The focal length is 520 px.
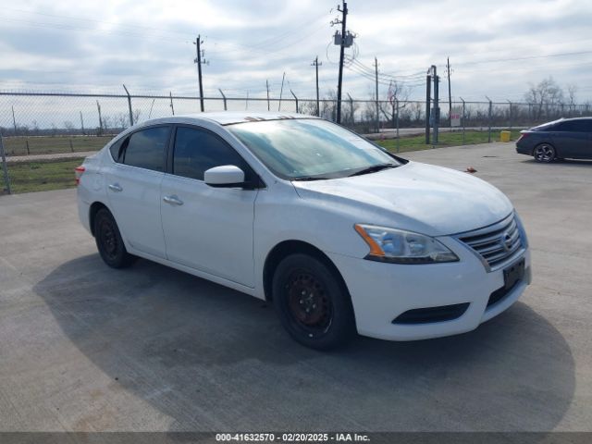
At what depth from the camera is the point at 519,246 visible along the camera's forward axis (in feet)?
11.9

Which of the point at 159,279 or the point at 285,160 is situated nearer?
the point at 285,160

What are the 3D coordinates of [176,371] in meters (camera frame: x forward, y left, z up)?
(3.39, 0.79, -0.98)

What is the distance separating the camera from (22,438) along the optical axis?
2.74 meters

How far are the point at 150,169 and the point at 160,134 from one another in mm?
343

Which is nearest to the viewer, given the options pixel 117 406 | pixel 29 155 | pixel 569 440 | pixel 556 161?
pixel 569 440

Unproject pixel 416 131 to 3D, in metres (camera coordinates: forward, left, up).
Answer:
(40.19, -9.39, 7.02)

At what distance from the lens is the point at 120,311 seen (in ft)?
14.6

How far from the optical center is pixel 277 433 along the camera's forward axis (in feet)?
8.85

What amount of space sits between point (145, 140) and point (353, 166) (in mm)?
2148

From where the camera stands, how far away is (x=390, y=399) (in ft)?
9.71

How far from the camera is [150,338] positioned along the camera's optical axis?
390 cm

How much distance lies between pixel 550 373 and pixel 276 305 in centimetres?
182

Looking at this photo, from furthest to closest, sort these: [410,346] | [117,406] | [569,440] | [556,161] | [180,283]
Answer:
[556,161], [180,283], [410,346], [117,406], [569,440]

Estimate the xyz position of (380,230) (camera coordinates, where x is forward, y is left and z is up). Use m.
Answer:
(3.14, -0.51, -0.05)

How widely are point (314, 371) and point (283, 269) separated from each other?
72 cm

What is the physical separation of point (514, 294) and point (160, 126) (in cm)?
340

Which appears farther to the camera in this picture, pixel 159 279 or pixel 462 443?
pixel 159 279

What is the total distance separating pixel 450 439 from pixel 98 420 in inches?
74.8

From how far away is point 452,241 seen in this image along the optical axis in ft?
10.2

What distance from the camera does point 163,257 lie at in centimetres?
475

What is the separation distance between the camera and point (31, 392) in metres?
3.20

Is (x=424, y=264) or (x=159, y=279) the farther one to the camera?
(x=159, y=279)
